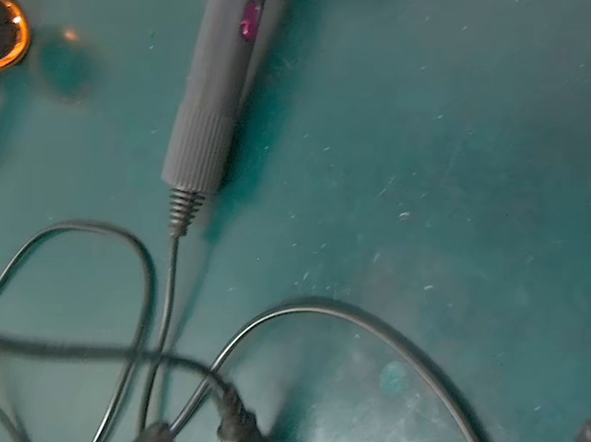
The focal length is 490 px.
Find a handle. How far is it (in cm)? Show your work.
Pixel: (200, 140)
Edge pixels: (196, 45), (250, 58)
Size in pixels = sqrt((250 - 196)**2 + (58 - 45)**2) = 56 px
Real size ~ 3.3 cm
Distance = focal length * real size / size in pixels = 490 * 3.3 / 56 = 28.9 cm
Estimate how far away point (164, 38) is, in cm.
39.2
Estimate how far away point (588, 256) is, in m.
0.216
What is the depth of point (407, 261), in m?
0.251
